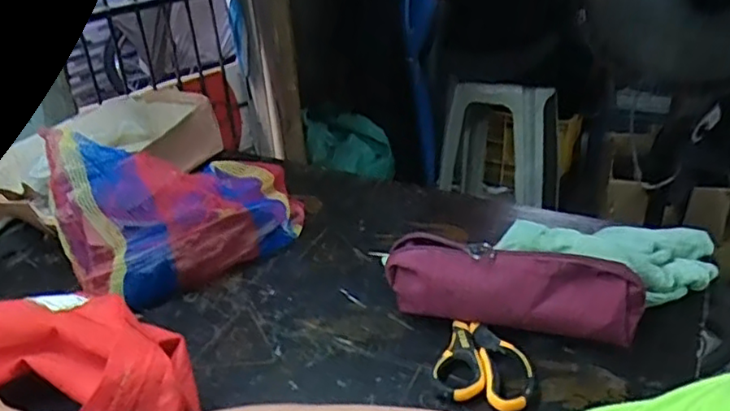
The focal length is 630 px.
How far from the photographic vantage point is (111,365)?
1.405 ft

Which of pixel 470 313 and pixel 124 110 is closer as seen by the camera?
pixel 470 313

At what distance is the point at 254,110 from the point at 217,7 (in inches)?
16.07

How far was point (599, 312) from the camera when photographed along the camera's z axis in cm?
54.1

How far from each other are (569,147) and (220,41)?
1.307 metres

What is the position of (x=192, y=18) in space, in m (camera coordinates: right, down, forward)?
(-0.633, -0.686, 2.306)

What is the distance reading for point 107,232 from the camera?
662 millimetres

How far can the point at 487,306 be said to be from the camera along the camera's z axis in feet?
1.819

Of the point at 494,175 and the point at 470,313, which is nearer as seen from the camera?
the point at 470,313

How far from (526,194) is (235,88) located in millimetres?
1169

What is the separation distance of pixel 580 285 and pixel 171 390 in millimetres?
342

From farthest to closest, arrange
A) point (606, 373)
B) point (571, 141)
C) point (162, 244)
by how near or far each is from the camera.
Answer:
point (571, 141) > point (162, 244) > point (606, 373)

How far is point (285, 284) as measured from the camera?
0.672 m

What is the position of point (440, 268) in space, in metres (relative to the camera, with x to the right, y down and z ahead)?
(0.068, 0.057, 0.568)

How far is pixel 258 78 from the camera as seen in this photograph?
2.412 metres

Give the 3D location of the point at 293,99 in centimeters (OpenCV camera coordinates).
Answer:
(-17.4, -25.7, 152.4)

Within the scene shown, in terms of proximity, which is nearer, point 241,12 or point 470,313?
point 470,313

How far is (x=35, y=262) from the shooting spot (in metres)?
0.744

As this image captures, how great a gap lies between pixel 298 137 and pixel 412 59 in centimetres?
104.4

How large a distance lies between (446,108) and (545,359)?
1828mm

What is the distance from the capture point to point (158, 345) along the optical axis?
463 mm

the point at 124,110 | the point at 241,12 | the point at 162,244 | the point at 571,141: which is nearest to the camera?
the point at 162,244

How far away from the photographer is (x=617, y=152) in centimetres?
208.7
